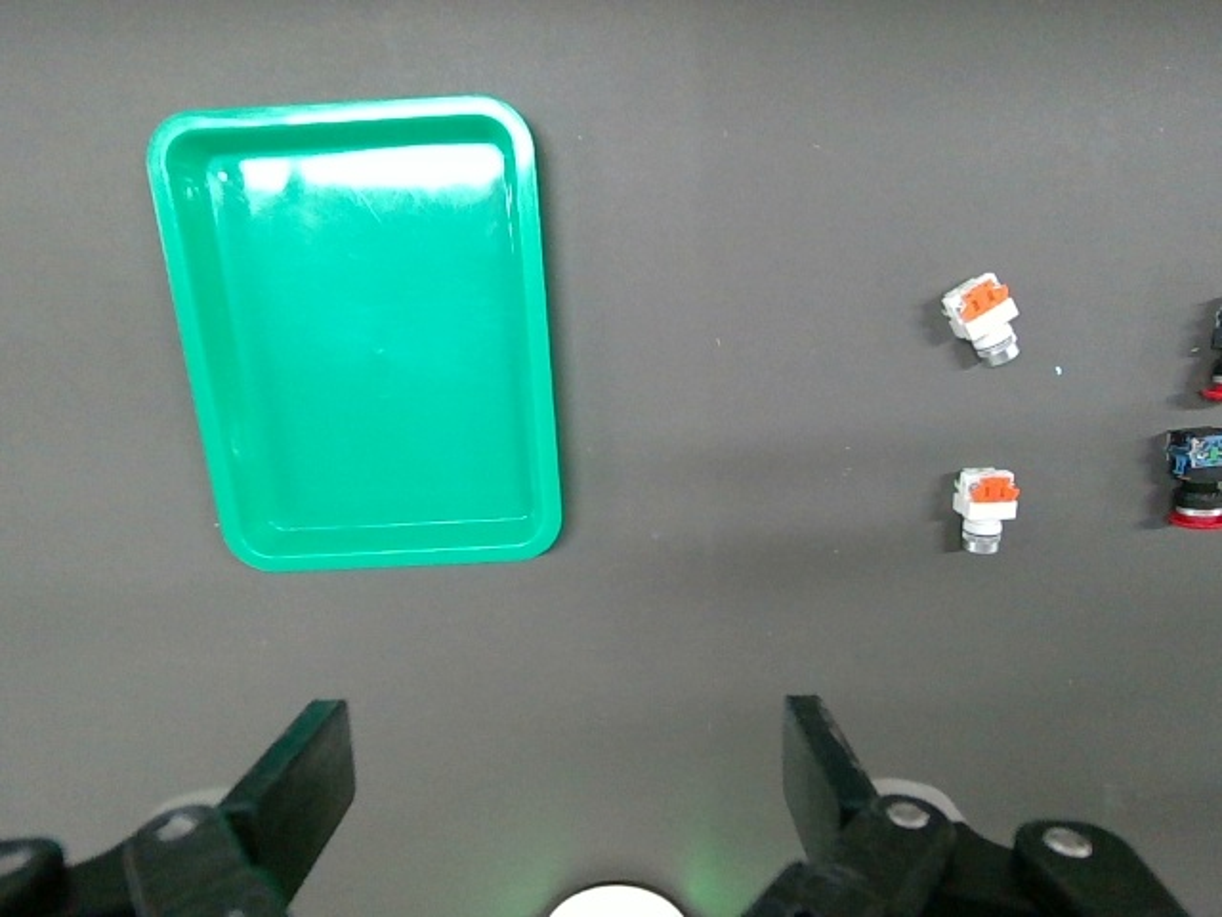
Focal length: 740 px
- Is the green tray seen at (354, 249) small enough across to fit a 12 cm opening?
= no
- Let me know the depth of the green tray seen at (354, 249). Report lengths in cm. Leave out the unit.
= 53.9
